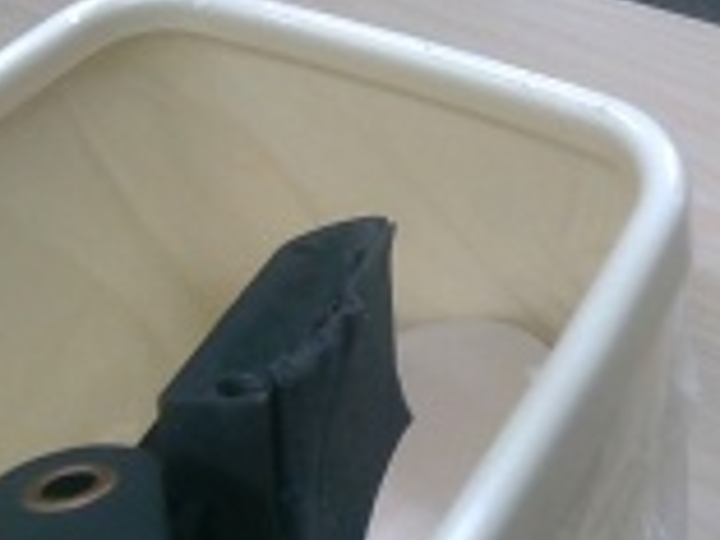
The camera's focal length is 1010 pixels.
Point (66, 385) is less than 15 centimetres from camera, true?
=> No
depth of point (565, 519)
=> I'd estimate 16 centimetres.
How far off is point (265, 510) from whoever took this picture?
=> 7 centimetres from the camera.
